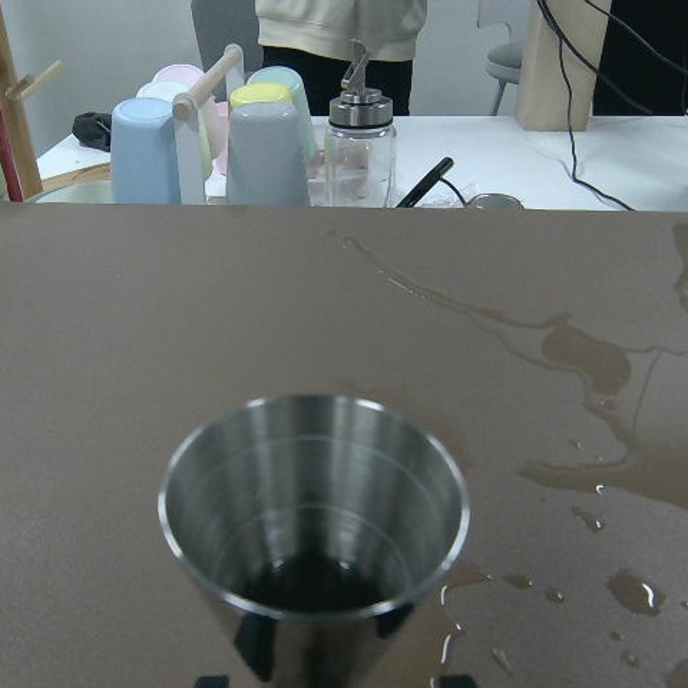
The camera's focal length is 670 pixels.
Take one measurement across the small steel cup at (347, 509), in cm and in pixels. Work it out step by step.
Actual size: about 4.4 cm
Edges: (208, 602), (443, 447)
Size in the image = sqrt((443 - 208)^2 + (602 - 447)^2) = 282 px
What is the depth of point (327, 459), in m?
0.124
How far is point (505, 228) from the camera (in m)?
0.469
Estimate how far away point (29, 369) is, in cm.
33.8
